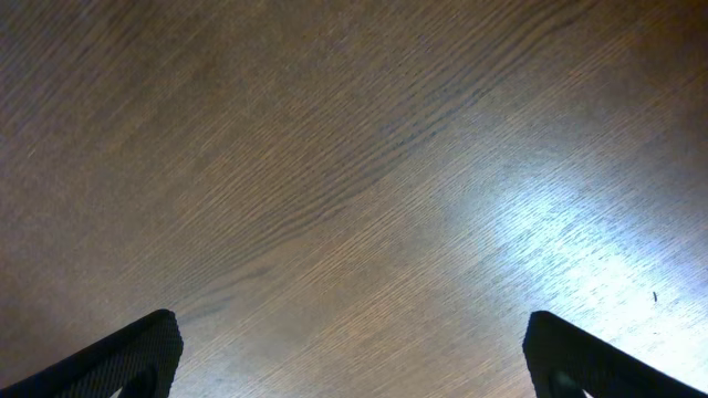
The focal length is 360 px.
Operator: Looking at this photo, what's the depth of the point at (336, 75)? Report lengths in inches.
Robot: It's roughly 9.0 inches from the lens.
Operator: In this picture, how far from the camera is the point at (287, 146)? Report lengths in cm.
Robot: The camera is 24.2 centimeters from the point at (287, 146).
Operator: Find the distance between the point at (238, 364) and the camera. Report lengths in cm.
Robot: The camera is 29.9 centimeters from the point at (238, 364).
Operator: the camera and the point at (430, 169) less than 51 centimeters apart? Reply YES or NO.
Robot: YES.
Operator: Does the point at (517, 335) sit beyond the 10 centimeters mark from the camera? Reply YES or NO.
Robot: YES.
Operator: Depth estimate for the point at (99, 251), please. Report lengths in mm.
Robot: I'd say 264 millimeters.
